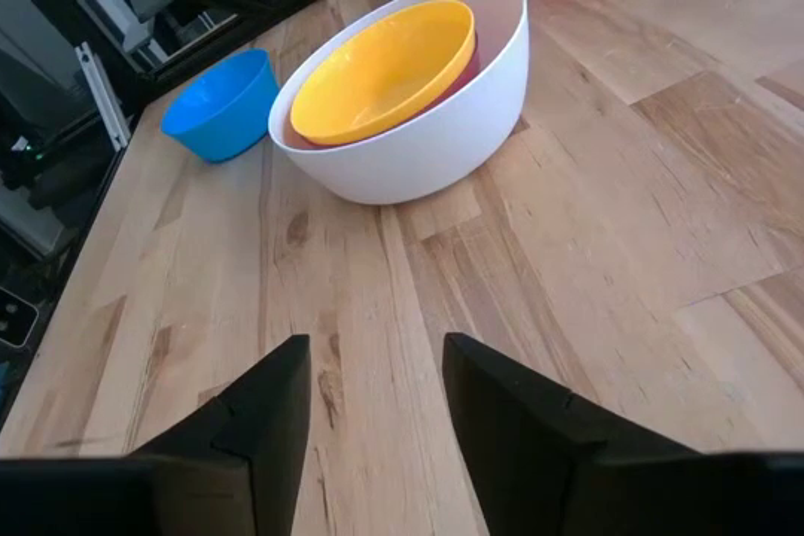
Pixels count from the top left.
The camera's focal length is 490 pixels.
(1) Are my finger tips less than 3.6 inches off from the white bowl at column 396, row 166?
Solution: no
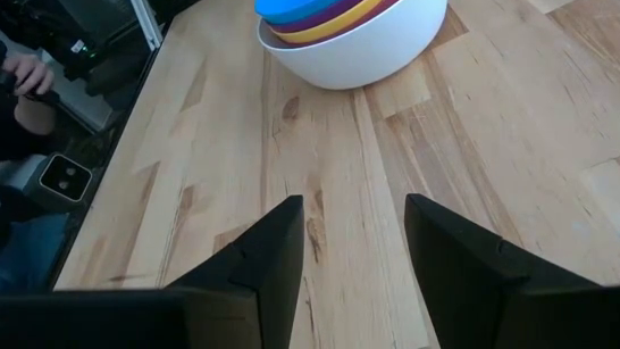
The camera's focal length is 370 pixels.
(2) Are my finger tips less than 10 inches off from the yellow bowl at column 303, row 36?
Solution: yes
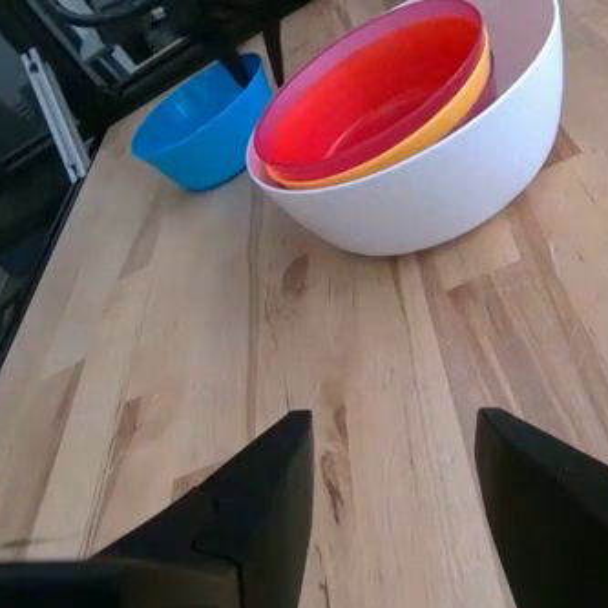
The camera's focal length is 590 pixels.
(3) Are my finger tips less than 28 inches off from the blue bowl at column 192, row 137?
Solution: yes
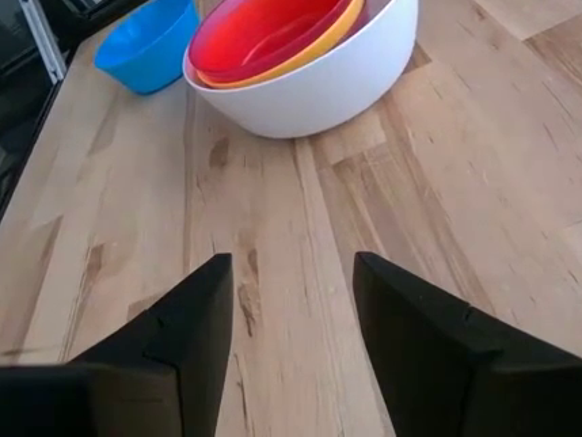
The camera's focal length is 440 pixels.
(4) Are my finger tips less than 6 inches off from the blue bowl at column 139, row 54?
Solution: no
